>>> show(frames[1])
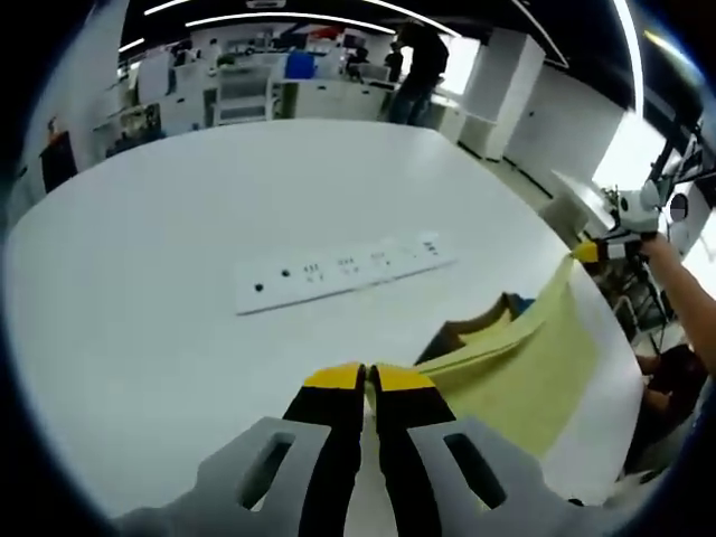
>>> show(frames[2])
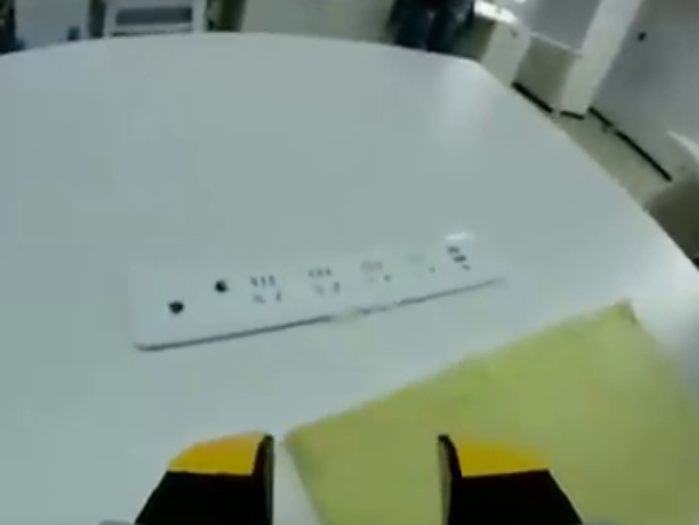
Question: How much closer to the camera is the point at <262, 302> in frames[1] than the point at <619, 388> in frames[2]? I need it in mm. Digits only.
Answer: 60

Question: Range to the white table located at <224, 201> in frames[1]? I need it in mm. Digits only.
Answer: 295

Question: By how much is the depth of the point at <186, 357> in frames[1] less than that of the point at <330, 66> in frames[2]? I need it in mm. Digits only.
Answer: 439

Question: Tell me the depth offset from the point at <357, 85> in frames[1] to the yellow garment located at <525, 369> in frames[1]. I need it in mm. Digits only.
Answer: -1431

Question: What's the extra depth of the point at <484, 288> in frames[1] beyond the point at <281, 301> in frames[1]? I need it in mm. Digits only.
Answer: 78

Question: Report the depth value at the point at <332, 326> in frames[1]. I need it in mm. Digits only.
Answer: 217

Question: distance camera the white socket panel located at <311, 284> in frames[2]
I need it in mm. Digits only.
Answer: 279

